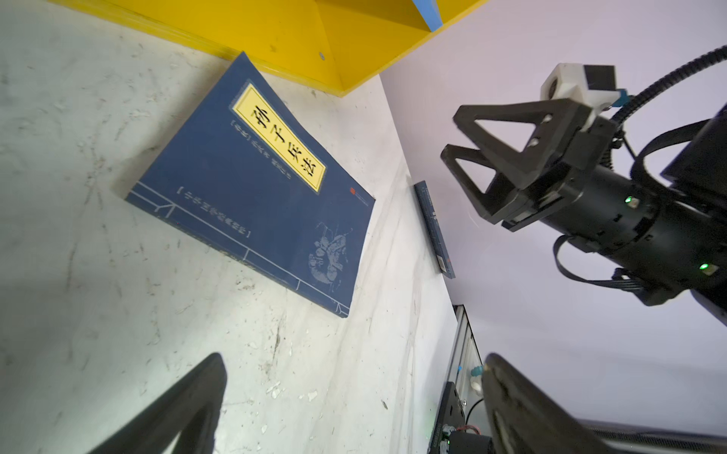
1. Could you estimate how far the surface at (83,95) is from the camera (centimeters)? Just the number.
12.8
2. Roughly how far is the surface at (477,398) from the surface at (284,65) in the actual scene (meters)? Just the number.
0.613
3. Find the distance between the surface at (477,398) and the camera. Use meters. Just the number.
0.502
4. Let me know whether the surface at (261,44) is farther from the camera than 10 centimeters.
yes
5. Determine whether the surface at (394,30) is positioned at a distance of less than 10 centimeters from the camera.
no
